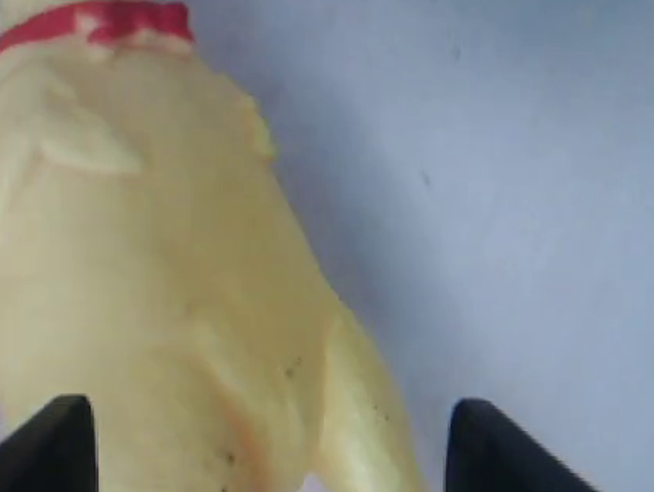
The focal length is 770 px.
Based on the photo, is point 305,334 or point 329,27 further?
point 329,27

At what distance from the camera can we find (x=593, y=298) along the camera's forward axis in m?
0.240

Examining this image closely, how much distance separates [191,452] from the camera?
14.2 cm

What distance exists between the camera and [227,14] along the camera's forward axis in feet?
0.733

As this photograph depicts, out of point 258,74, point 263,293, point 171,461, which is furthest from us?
point 258,74

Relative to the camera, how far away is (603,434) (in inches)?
9.45

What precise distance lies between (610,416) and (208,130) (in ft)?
0.498

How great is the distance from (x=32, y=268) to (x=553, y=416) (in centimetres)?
16.0

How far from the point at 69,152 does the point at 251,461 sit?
71 millimetres

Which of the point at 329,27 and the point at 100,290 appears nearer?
the point at 100,290

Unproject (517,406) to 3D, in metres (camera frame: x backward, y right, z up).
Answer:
(-0.236, 0.056, -0.048)

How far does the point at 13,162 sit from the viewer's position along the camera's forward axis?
0.499 ft

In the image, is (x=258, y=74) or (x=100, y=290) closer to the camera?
(x=100, y=290)

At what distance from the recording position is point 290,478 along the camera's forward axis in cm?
16.3

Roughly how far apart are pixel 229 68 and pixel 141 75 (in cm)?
6.1

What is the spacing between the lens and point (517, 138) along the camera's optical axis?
0.238 m

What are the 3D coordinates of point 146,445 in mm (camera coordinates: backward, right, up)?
(-139, -33, -36)

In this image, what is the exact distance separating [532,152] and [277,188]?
8.9cm

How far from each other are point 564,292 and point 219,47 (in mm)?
125

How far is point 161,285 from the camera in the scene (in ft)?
0.494

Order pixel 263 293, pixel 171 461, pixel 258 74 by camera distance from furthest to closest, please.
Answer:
pixel 258 74 > pixel 263 293 > pixel 171 461

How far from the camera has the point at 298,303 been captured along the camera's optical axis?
17.4 centimetres

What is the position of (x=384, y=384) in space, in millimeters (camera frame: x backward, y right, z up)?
(-184, 13, -33)
